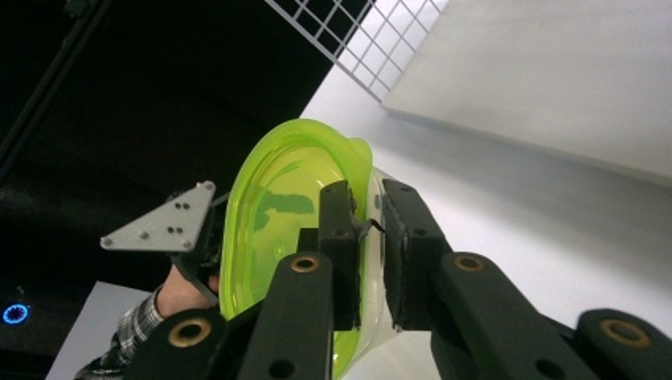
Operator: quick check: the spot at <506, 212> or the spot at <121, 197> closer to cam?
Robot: spot at <506, 212>
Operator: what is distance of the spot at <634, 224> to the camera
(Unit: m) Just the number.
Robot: 0.177
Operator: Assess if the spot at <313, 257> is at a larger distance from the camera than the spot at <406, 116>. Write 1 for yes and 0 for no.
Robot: 0
